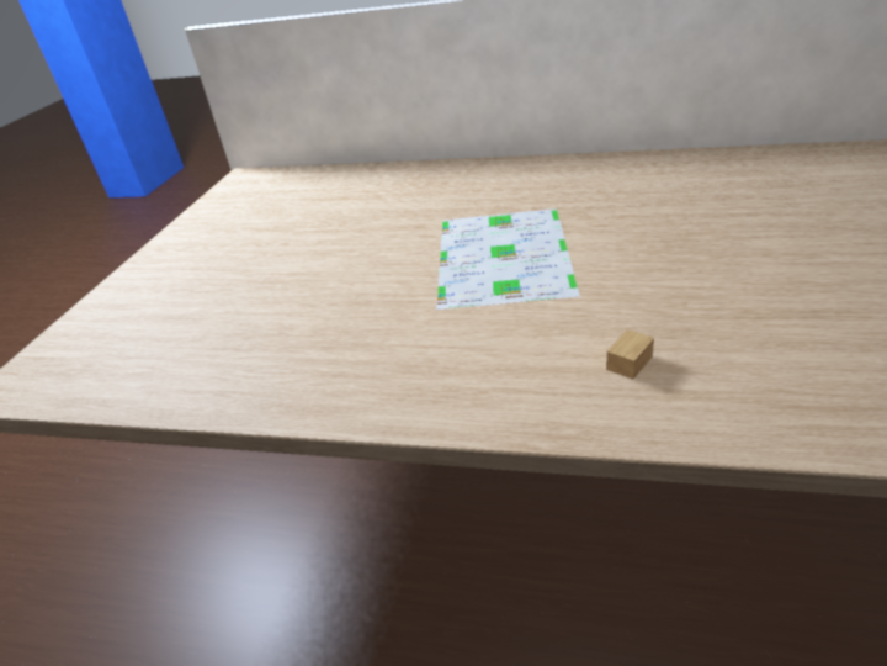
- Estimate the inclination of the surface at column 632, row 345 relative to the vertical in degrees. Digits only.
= 90
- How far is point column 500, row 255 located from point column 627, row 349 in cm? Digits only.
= 34
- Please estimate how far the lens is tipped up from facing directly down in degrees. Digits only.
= 55
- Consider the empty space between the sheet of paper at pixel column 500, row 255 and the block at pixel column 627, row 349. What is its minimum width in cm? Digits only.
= 13
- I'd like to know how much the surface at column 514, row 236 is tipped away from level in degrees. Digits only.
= 0
